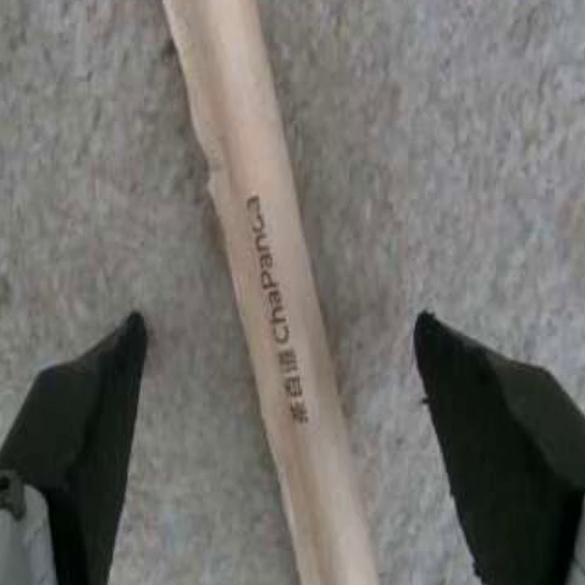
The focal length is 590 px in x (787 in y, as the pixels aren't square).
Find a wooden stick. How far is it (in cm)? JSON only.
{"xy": [274, 342], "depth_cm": 12.1}
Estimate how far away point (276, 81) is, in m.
0.121
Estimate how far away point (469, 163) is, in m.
0.130
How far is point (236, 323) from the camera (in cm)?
13.0
